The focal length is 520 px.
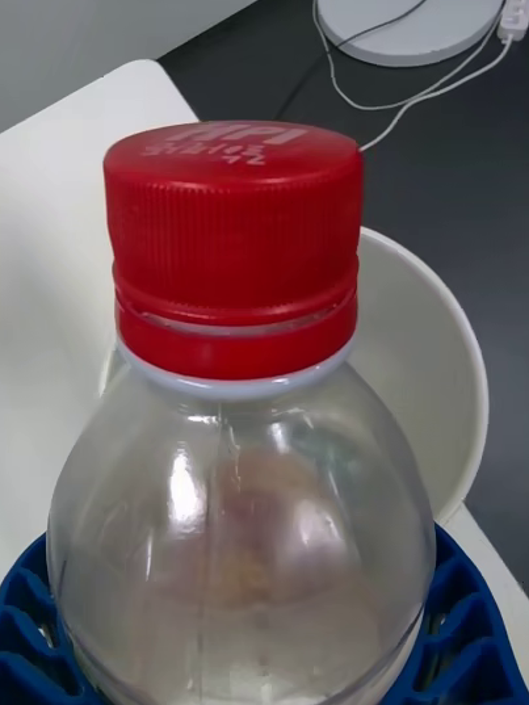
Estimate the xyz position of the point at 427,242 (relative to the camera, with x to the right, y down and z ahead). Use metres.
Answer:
(0.423, -0.288, 1.347)

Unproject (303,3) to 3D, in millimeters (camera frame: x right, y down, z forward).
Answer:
(137, -1212, 1733)

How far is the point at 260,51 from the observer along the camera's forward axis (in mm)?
1686

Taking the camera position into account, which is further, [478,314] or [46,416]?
[478,314]

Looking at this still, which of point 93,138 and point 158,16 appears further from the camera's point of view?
point 158,16

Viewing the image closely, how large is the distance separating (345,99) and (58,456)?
4.714 ft

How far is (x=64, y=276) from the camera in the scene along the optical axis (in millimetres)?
594

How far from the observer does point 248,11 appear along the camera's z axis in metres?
1.76

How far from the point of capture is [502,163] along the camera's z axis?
1394 millimetres

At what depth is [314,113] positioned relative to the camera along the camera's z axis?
1557 millimetres

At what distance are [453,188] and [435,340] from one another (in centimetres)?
123.4

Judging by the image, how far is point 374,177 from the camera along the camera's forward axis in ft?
4.72

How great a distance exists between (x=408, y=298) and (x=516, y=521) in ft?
3.17

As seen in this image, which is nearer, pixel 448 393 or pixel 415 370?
pixel 448 393

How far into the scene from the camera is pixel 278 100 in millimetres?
1600

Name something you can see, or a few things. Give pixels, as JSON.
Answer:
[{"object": "red cap", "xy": [235, 244]}]

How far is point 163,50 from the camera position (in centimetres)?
169.3

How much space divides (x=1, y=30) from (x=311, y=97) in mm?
903
